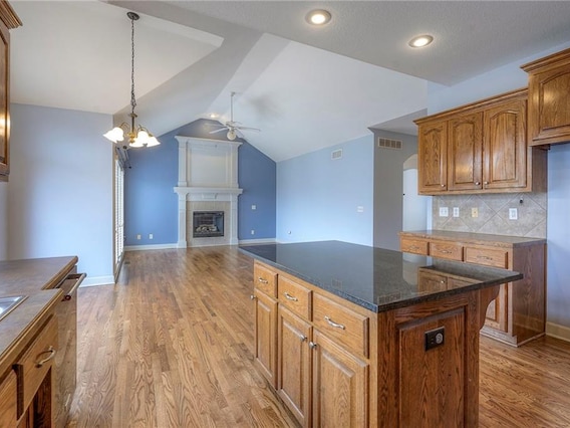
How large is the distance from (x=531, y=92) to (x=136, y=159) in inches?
326

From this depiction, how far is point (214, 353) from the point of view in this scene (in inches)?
100

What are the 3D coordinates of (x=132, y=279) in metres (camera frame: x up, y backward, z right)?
(-1.09, -5.00, -2.53)

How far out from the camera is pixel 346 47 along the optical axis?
2.56m

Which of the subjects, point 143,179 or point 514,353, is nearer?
point 514,353

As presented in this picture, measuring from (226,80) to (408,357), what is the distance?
17.2ft

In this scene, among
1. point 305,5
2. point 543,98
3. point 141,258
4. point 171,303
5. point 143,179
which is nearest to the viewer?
point 305,5

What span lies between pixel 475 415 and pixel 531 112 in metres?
2.49

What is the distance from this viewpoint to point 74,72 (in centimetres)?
340

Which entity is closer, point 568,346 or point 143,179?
point 568,346

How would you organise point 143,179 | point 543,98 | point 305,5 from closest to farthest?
point 305,5, point 543,98, point 143,179

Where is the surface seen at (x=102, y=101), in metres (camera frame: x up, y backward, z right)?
(1.55, -4.16, -2.52)

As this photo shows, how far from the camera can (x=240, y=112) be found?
24.0ft

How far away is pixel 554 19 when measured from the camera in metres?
2.16

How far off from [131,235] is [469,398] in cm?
841

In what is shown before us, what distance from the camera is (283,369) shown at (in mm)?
1760

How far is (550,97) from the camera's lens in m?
2.39

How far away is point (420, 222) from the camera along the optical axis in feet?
28.8

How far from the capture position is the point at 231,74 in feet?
16.5

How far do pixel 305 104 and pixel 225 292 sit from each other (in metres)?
3.93

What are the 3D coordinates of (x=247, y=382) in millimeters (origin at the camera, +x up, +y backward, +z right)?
(-1202, -2131, -269)

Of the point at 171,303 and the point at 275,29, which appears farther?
the point at 171,303

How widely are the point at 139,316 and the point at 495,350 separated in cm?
355
